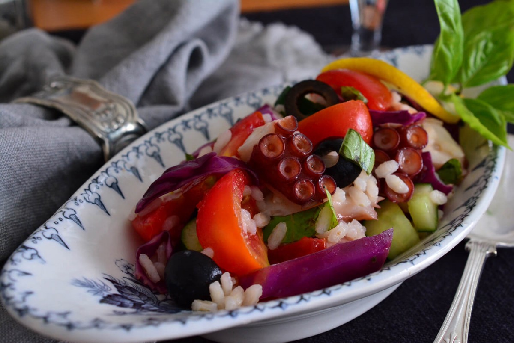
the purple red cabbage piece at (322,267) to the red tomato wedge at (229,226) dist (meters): 0.036
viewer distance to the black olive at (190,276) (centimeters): 25.3
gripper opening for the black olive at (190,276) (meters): 0.019
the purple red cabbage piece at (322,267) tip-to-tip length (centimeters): 5.3
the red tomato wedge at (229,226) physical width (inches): 0.9
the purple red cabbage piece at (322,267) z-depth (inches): 10.0
